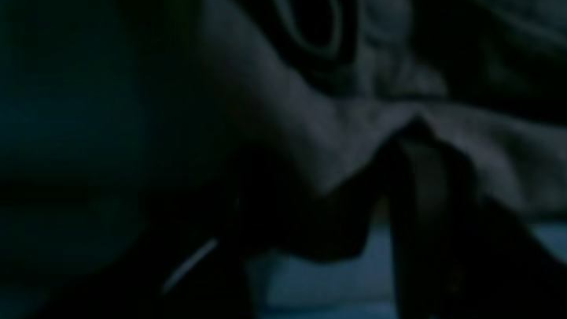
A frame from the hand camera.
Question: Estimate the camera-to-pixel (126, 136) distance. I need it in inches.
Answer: Roughly 4.8 inches.

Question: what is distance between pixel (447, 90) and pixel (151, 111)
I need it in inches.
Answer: Roughly 3.2 inches.

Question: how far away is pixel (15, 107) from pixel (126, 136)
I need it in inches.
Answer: Roughly 1.0 inches.

